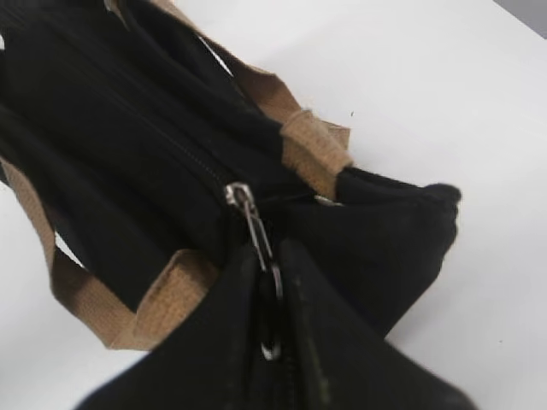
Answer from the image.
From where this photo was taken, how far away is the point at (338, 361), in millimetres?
Roughly 66 mm.
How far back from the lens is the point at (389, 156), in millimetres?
Roughly 338 mm.
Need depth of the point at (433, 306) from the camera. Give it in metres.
Roughly 0.304 m.
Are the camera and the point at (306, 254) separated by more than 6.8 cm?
Yes.
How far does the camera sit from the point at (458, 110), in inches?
Roughly 13.5 in.
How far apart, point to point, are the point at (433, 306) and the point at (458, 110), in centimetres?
Roughly 15.7 cm.
